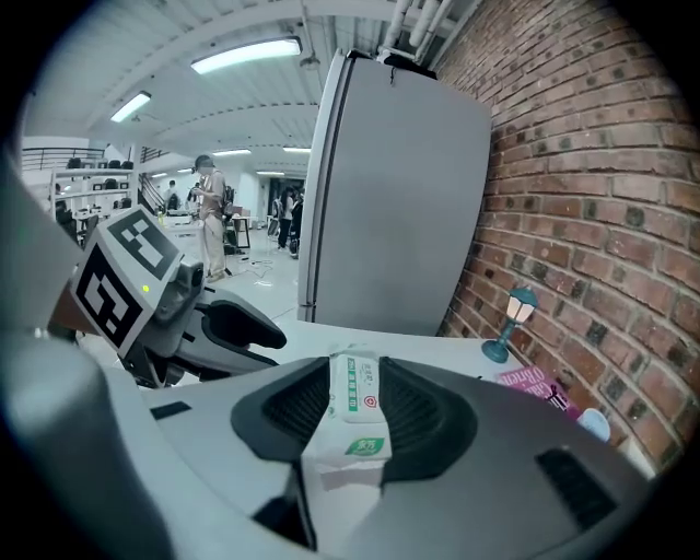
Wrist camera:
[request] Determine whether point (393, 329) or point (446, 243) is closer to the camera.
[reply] point (446, 243)
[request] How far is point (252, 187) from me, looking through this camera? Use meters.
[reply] 3.345
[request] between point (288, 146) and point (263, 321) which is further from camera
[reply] point (288, 146)
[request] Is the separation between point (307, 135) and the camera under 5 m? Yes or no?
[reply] Yes
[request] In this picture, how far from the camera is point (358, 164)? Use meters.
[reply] 0.396
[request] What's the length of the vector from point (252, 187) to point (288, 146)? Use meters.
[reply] 1.319
